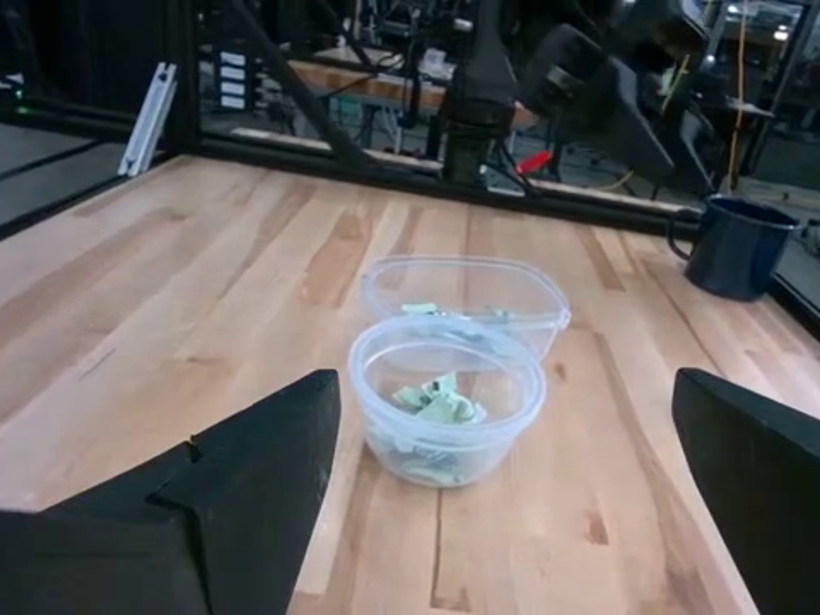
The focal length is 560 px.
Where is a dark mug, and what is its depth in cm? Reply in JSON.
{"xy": [743, 243], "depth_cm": 57.2}
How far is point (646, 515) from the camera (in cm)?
30.1
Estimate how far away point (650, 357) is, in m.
0.454
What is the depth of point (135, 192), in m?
0.567
